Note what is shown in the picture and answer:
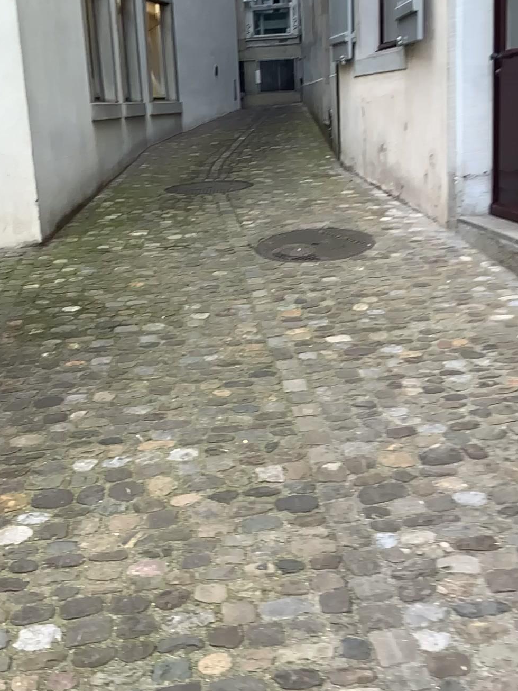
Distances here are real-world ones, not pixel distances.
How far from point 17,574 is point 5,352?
1.67 meters

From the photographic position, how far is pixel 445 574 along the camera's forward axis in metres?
2.16

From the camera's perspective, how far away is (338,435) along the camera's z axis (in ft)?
9.34

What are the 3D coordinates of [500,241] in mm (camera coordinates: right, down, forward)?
(1331, -573, 4616)

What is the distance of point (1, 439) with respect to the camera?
296cm

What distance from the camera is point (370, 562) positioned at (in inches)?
87.5

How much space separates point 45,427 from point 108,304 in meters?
1.31

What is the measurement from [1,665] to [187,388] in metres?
1.47

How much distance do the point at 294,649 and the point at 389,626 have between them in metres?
0.23

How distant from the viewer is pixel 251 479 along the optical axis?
263 centimetres

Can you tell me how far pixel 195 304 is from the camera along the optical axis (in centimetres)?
416

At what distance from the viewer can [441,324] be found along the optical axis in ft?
12.1

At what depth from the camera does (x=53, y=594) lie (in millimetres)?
2163

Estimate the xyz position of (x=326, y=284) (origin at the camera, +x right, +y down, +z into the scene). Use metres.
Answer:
(0.35, -0.31, 4.30)

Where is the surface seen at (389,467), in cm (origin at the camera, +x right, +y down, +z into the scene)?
(41, 38, 264)

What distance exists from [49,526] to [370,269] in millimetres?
2547

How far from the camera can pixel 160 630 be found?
6.66 ft
